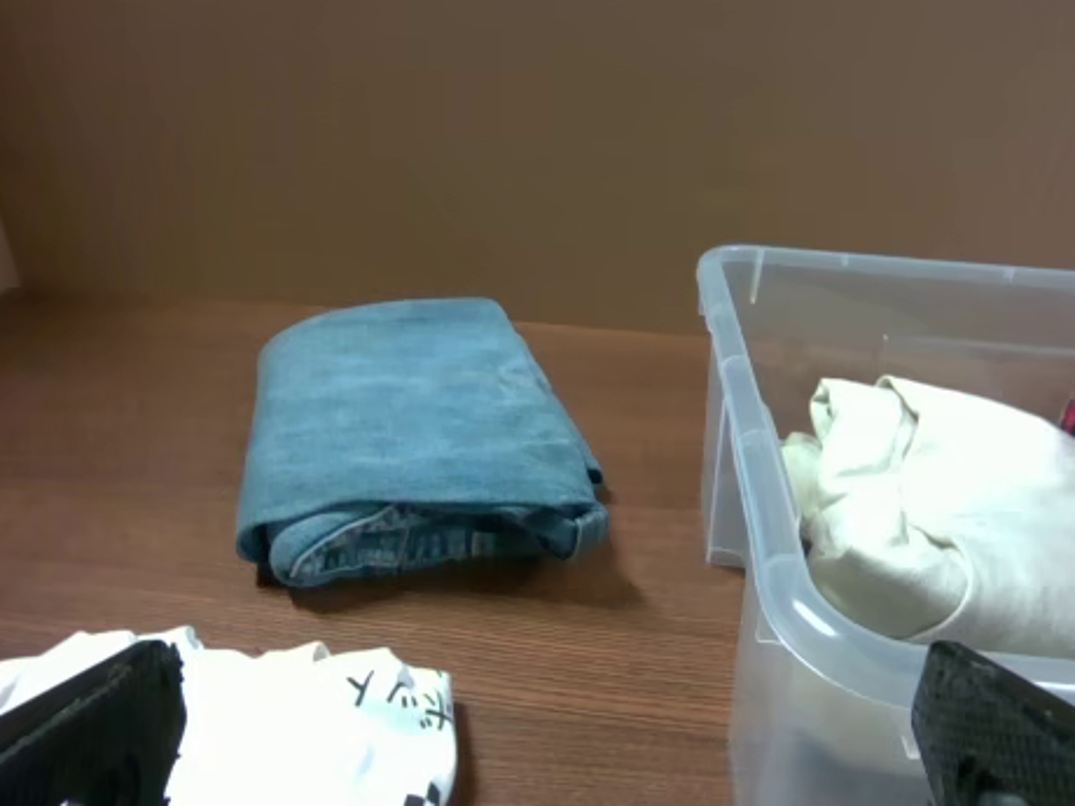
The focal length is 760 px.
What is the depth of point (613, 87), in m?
0.530
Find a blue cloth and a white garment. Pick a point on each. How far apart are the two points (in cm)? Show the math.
Blue cloth: at (421, 463), depth ≈ 35.4 cm
White garment: at (316, 746), depth ≈ 24.3 cm
Difference in the image plane ≈ 8.5 cm
Depth difference = 35.4 - 24.3 = 11.1 cm
Total distance = sqrt(difference in the image plane^2 + depth difference^2) = sqrt(8.5^2 + 11.1^2) = 14.0 cm
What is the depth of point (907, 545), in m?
0.252
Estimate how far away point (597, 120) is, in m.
0.542
